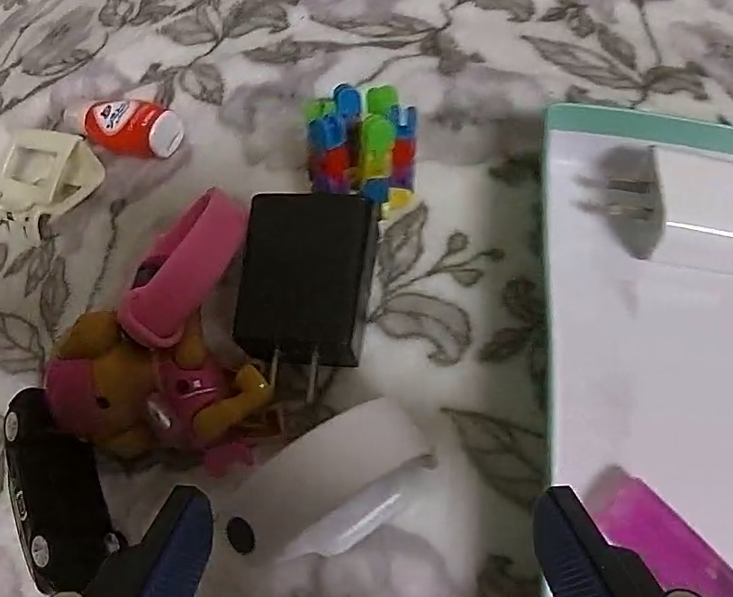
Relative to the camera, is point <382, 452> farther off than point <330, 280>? No.
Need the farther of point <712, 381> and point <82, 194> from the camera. point <82, 194>
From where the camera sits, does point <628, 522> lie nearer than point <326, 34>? Yes.
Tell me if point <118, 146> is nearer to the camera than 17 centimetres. No.
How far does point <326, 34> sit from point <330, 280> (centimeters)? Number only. 16.2
